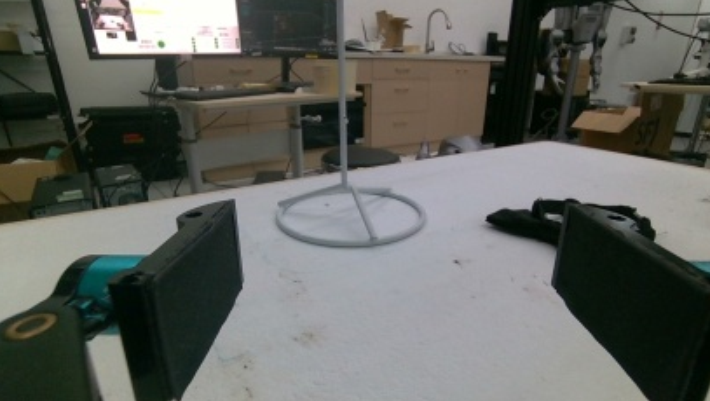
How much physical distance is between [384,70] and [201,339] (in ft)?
9.83

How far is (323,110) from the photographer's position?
2.72 m

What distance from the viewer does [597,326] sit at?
0.08 meters

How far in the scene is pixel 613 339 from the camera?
0.07 m

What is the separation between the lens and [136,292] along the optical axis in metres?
0.06

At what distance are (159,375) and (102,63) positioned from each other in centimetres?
304.7

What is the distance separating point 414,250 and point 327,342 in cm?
11.7

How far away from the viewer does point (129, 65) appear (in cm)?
253.1

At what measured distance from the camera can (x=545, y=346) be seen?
0.19 m

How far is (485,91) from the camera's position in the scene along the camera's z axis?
11.473 ft

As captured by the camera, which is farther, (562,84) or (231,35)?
(562,84)

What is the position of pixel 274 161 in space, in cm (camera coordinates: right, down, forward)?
(-54.3, -26.6, 256.8)

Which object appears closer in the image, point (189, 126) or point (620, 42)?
point (189, 126)

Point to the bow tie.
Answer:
[531,222]

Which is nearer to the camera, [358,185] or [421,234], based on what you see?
[421,234]

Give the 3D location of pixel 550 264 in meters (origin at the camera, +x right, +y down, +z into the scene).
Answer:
(0.139, 0.045, 0.266)

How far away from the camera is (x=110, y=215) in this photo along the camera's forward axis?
349 millimetres

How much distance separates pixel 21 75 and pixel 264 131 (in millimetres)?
1695
